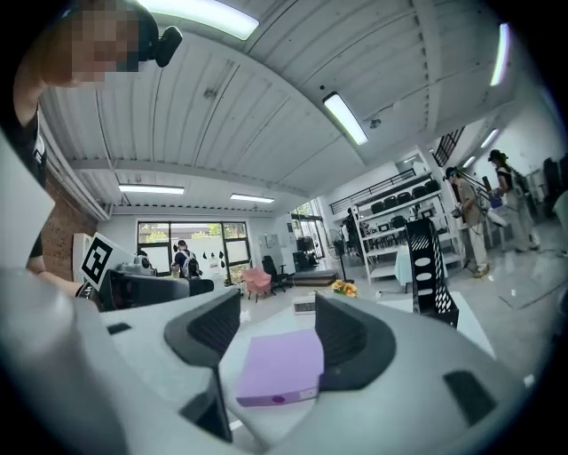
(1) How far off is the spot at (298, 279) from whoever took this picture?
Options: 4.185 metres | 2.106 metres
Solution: 4.185 metres
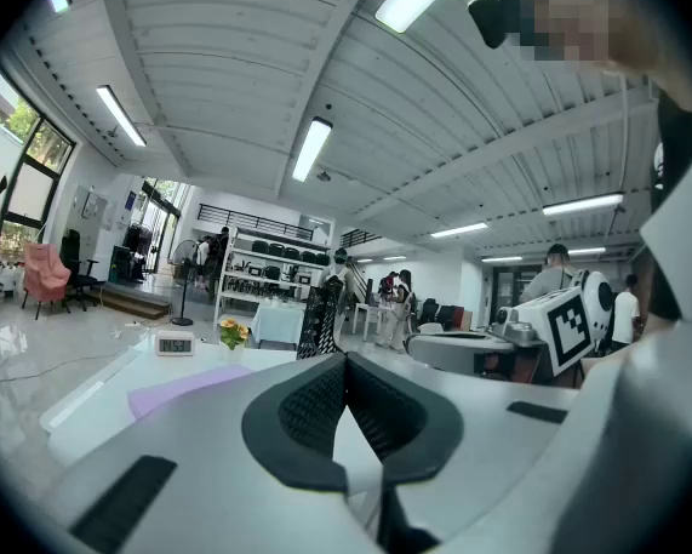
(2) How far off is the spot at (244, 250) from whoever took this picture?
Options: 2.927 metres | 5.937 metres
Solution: 2.927 metres
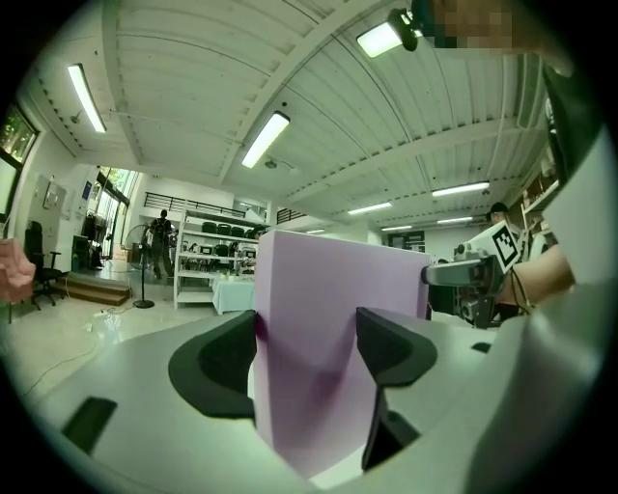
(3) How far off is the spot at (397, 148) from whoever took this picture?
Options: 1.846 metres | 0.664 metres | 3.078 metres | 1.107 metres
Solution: 1.846 metres
